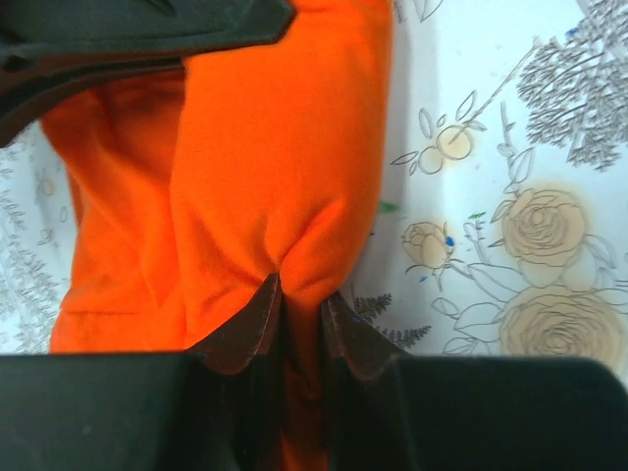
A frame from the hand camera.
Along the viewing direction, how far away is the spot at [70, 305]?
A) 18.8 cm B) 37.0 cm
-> A) 18.8 cm
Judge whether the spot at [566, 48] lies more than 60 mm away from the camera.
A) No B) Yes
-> B) Yes
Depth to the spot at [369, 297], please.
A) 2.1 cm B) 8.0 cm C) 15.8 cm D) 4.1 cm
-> C) 15.8 cm
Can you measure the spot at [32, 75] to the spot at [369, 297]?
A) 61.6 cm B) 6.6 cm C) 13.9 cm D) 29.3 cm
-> C) 13.9 cm
